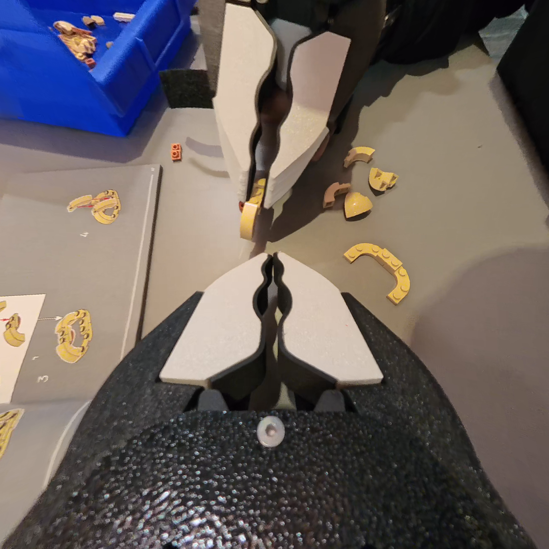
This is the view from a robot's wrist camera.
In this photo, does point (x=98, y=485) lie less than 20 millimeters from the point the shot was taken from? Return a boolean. false
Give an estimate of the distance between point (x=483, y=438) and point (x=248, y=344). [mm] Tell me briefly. 153 millimeters
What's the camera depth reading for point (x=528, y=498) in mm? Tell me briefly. Maybe 118 millimeters.
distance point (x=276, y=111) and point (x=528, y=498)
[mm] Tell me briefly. My estimate is 277 millimeters.
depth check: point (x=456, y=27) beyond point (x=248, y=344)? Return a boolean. true
